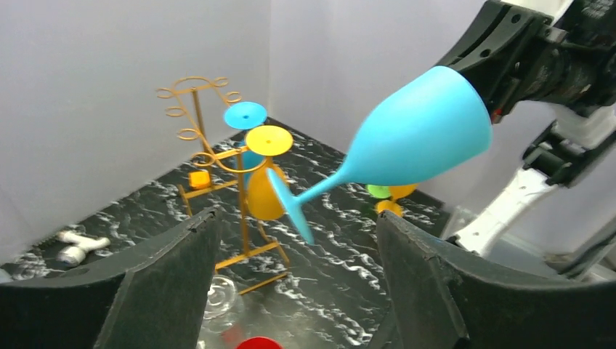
- What side-to-side motion aligns the claw with the small bottle seen at column 221, row 334? Round it.
- left 0.11 m
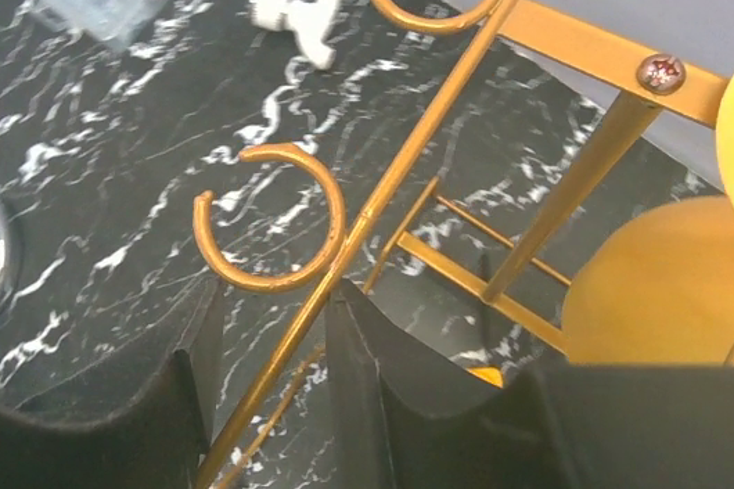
- What side-to-side motion aligns the claw with the gold rack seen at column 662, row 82? Round it.
- right 0.09 m
